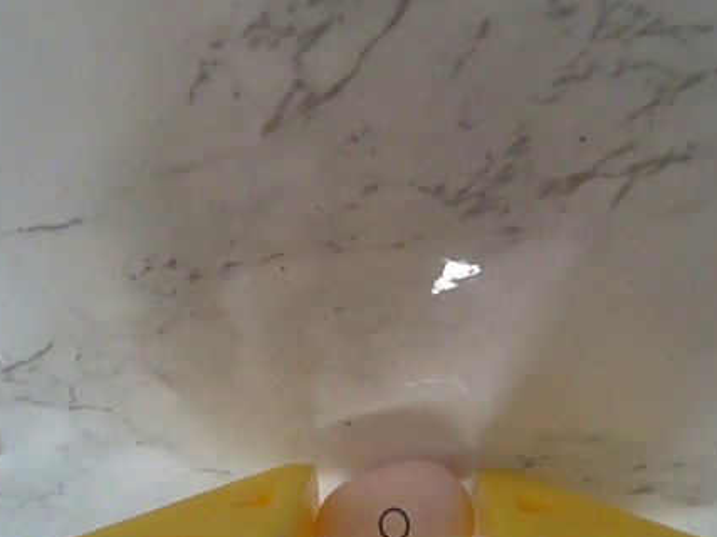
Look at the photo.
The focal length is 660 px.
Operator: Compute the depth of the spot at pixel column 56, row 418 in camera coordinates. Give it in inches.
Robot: 4.1 in.
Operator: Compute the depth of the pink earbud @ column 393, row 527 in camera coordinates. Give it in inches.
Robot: 3.4 in.
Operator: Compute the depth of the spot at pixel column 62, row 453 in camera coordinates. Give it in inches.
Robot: 4.3 in.
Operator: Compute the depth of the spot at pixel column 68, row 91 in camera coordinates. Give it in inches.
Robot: 2.7 in.
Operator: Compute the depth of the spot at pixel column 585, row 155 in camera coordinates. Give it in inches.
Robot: 2.4 in.
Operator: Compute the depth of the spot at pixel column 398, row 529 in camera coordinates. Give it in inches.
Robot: 3.4 in.
